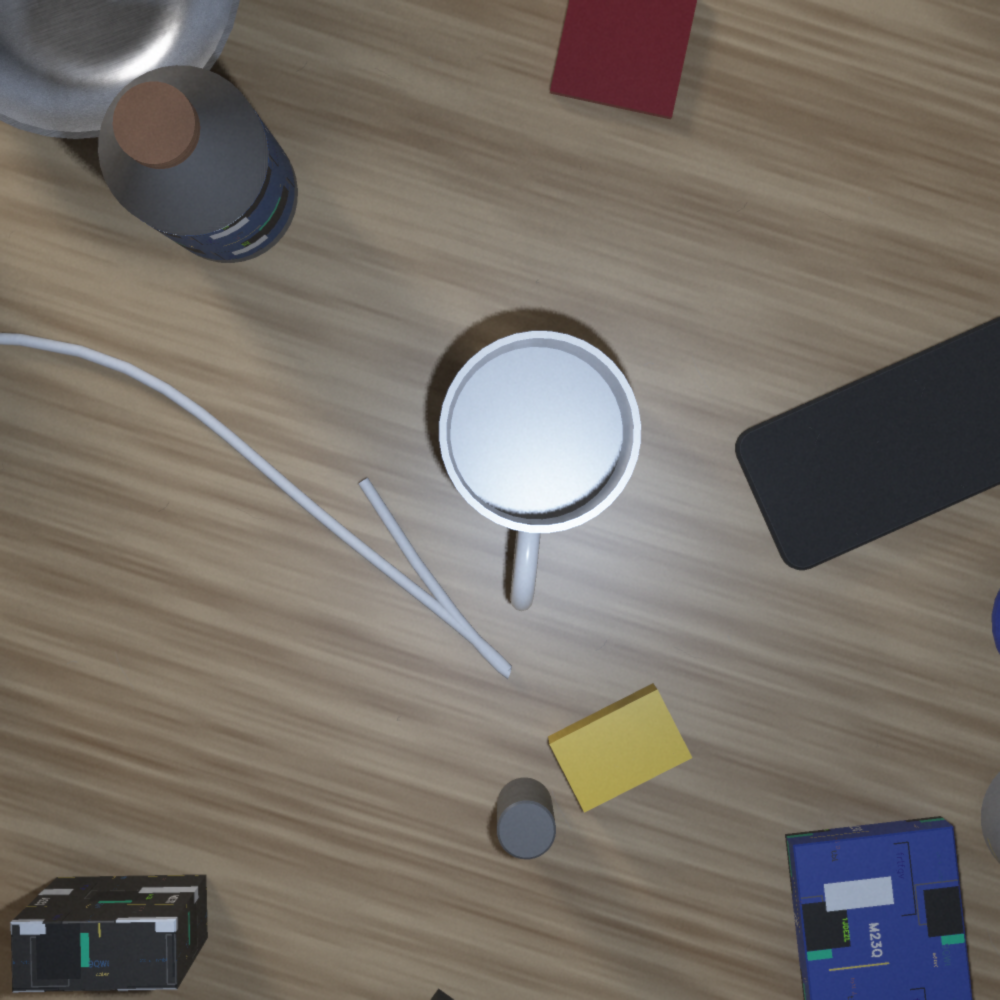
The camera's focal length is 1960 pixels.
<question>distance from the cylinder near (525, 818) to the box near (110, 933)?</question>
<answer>Measured point to point, the cylinder near (525, 818) and the box near (110, 933) are 18.3 cm apart.</answer>
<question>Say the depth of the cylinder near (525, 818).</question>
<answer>The camera's distance to the cylinder near (525, 818) comes out to 85.5 cm.</answer>
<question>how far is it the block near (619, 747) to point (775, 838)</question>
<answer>A straight line from the block near (619, 747) to point (775, 838) would be 9.2 cm long.</answer>
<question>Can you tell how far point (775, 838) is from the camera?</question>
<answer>In camera coordinates, point (775, 838) has a depth of 91.8 cm.</answer>
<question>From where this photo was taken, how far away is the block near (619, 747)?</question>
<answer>The z-distance from the camera to the block near (619, 747) is 89.2 cm.</answer>
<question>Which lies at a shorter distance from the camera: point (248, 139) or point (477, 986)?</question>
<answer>Between point (248, 139) and point (477, 986), the lens is nearest to point (248, 139).</answer>
